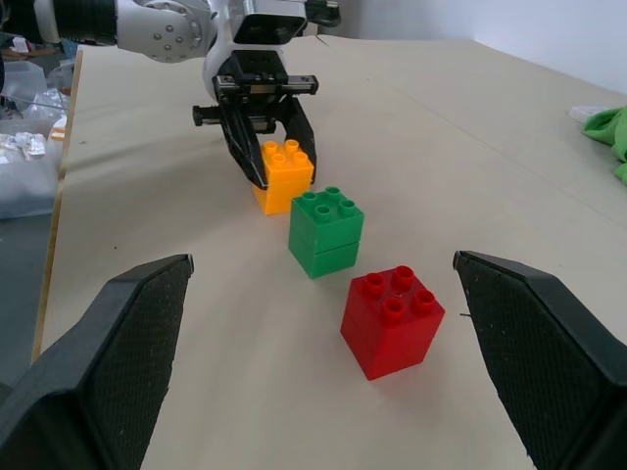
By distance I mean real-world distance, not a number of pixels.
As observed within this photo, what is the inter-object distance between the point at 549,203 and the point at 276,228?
236mm

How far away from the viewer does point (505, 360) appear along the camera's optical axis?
0.080 meters

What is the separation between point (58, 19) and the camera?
0.909 feet

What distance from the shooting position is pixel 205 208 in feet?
0.915

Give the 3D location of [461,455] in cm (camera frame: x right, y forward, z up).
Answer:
(6.3, 15.6, -9.1)

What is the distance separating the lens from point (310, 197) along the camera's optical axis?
9.06 inches

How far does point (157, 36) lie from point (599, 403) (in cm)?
35.5

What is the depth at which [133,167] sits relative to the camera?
314 mm

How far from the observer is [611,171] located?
0.389m

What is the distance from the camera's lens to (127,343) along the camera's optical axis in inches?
2.57

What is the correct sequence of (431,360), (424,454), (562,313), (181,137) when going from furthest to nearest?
(181,137)
(431,360)
(424,454)
(562,313)

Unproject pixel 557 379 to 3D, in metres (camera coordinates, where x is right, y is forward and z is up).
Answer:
(0.043, 0.065, -0.025)

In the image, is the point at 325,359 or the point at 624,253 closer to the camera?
the point at 325,359

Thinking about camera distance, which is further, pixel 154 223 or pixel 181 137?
pixel 181 137

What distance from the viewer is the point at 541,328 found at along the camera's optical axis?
0.069m

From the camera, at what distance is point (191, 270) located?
0.106 metres

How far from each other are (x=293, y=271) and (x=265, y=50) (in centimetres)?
17.1

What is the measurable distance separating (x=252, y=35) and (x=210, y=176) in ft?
0.361

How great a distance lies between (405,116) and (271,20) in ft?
0.843

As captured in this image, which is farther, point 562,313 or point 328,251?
point 328,251

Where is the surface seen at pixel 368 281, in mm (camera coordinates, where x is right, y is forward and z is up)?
(28, 176, -22)

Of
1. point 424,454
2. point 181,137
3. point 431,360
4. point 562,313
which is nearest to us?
point 562,313

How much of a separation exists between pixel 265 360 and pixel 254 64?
0.207 meters
